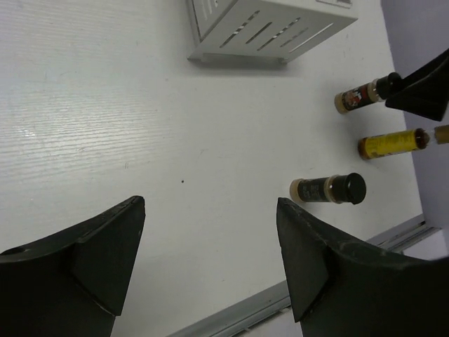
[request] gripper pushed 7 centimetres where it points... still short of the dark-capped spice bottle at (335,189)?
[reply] yes
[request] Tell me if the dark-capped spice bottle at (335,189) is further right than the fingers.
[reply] yes
